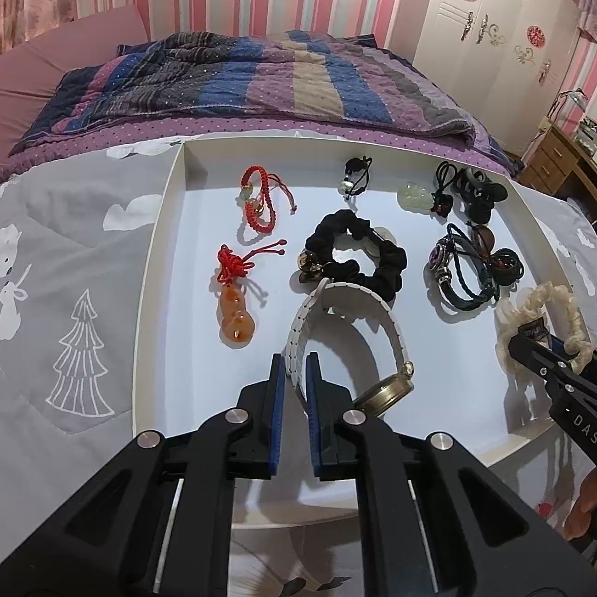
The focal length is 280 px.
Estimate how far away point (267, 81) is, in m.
0.840
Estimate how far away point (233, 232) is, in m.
0.185
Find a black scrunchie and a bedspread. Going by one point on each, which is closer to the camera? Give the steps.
Black scrunchie: at (385, 283), depth ≈ 16.3 cm
Bedspread: at (191, 73), depth ≈ 89.3 cm
Comparison: 16.3 < 89.3
Closer: black scrunchie
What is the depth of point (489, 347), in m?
0.164
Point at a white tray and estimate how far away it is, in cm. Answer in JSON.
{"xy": [188, 376], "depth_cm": 13.6}
